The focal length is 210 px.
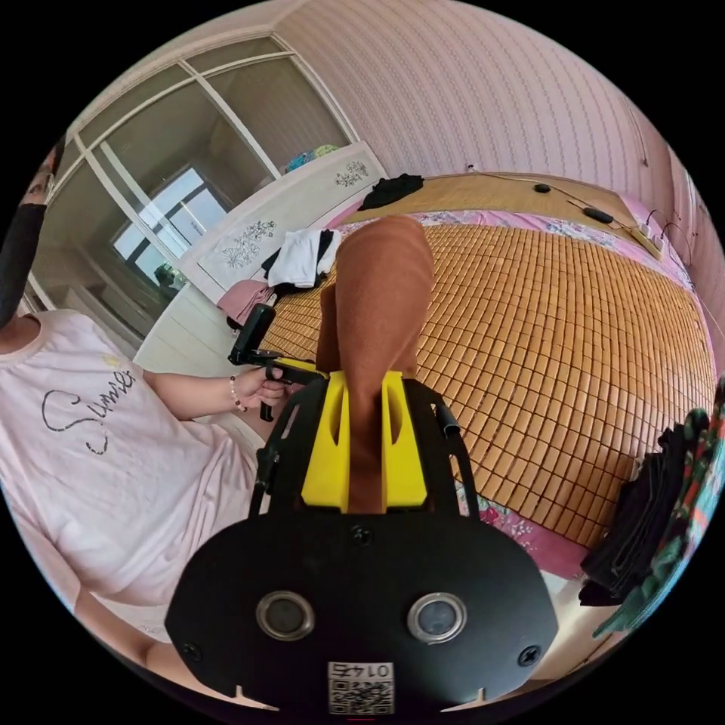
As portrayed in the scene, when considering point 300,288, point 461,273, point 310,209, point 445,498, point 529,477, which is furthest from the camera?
point 310,209

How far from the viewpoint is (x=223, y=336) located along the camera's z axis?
1507mm

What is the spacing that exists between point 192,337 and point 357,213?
5.286 feet

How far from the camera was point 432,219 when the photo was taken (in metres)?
0.840

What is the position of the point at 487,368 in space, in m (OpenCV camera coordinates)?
(0.247, -0.008, 0.388)

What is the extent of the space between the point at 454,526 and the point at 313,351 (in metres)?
0.639

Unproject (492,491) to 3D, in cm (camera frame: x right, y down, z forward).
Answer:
(20.5, 19.3, 27.6)

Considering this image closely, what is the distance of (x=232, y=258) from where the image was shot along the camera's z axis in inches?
44.93

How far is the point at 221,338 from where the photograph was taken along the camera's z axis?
1.501m

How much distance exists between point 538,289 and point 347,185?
1736 mm

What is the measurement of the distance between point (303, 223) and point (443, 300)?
137.8 cm

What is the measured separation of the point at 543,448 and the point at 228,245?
174.9cm

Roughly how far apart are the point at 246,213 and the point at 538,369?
1710mm

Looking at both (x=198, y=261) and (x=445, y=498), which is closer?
(x=445, y=498)

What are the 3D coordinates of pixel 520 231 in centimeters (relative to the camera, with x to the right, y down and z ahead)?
(57.0, -51.5, 54.9)

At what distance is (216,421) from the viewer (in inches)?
18.87

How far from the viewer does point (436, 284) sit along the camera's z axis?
23.07 inches

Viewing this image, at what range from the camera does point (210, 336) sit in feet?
4.668

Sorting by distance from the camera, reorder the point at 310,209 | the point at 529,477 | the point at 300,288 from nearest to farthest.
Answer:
the point at 529,477
the point at 300,288
the point at 310,209

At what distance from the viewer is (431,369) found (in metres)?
0.446

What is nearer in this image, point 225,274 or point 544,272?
point 544,272

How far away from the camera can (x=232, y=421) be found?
49.9 cm

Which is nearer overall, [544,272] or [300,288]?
[544,272]
